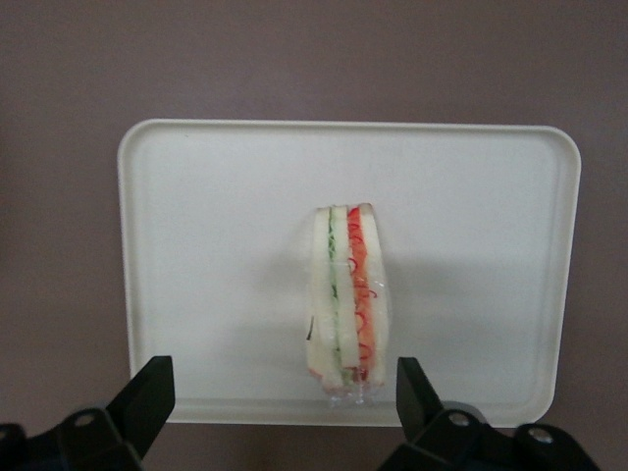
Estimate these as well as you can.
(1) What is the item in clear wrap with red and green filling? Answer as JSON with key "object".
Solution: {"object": "sandwich"}
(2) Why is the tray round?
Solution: It isn't; it's rectangular.
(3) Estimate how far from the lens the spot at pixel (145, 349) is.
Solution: 13.4 in
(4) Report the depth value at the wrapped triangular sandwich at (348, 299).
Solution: 10.3 in
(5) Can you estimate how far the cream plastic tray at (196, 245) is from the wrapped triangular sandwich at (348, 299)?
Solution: 5.8 in
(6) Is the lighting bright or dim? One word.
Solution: Dim
